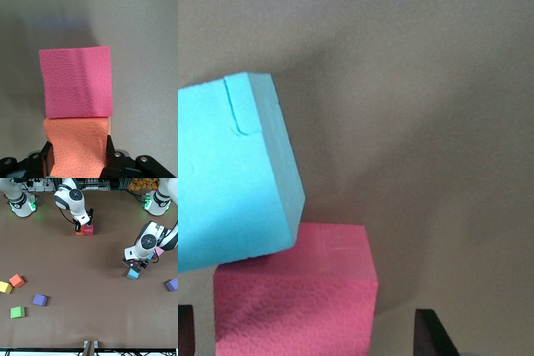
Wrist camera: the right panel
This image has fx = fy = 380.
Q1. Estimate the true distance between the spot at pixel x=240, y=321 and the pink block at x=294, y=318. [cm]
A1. 2.0 centimetres

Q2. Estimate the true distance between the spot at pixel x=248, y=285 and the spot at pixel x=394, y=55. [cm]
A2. 11.8 centimetres

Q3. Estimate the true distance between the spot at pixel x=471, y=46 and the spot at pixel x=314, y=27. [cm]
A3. 7.2 centimetres

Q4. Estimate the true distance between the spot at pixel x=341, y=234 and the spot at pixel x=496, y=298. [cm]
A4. 9.9 centimetres

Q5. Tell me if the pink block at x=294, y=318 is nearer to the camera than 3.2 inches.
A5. no

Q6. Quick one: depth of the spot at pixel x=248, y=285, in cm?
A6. 13.2 centimetres

